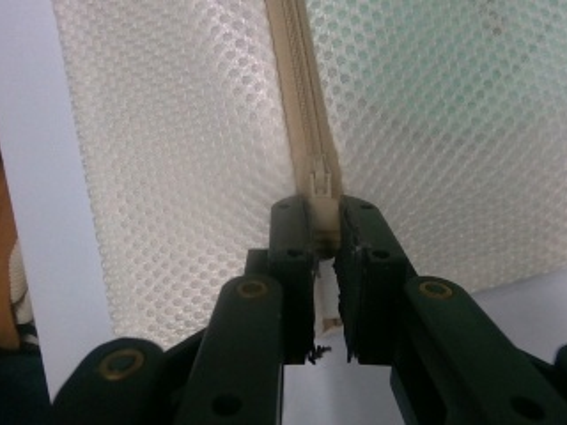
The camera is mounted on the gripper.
Please give distance of the point at (254, 309) from the cream zip slider at (318, 188). Roughly 4.9 centimeters.
How much more remote from the camera is the point at (114, 52) than the cream zip slider at (318, 188)? Roughly 3.6 centimeters.
I want to know how far the point at (64, 92) is from the camera. Roughly 14.9 centimeters.
Are the camera and the point at (420, 250) separated by more than 7 centimeters? (yes/no) Yes.
Compute the depth of the point at (404, 149) in camera coordinates. Roughly 13.6 centimeters.
